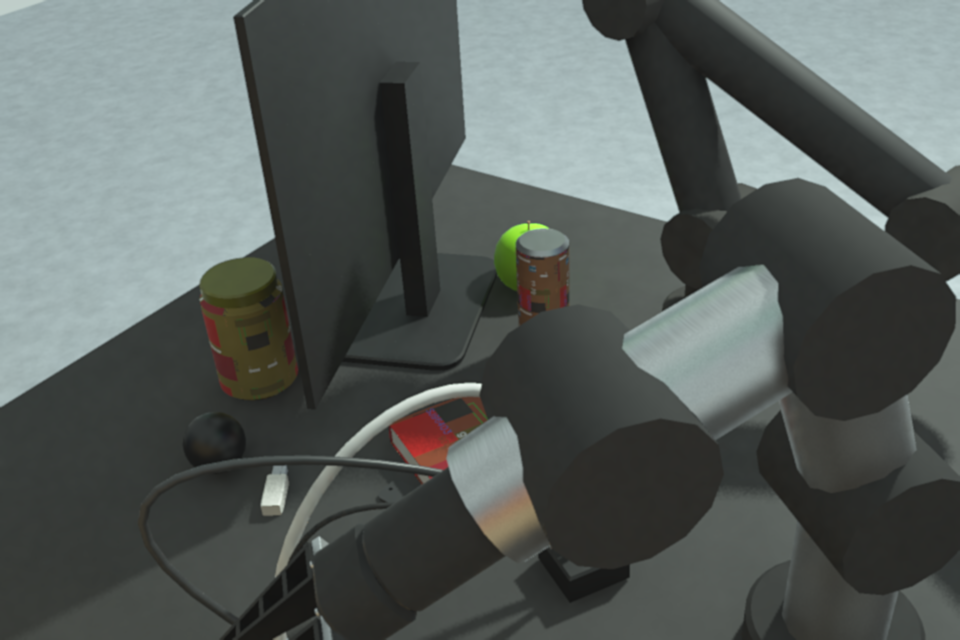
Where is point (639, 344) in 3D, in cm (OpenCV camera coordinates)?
(8.2, 1.3, 53.6)

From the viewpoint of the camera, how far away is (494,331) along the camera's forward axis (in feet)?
3.72

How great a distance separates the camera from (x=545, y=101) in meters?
4.00

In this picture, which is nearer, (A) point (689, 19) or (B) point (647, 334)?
(B) point (647, 334)

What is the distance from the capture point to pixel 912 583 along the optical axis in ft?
2.18

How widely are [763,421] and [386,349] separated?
0.39m

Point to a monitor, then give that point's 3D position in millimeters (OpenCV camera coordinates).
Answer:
[362,178], at (-110, -133, 978)

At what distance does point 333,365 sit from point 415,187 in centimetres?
22.0

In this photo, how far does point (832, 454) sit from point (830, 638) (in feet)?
0.57

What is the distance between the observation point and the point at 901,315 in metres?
0.53

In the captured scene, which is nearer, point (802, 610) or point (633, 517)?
point (633, 517)

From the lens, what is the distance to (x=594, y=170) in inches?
137.60

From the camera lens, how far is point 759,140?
361.7 centimetres

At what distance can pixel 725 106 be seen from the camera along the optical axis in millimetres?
3871

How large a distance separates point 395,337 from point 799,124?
0.46 meters

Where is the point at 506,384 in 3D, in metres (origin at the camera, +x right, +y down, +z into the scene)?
(0.014, 0.034, 0.545)

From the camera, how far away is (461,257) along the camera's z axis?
124.7 centimetres

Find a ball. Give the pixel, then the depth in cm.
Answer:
(213, 439), 93.4 cm

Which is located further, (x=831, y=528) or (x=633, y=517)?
(x=831, y=528)
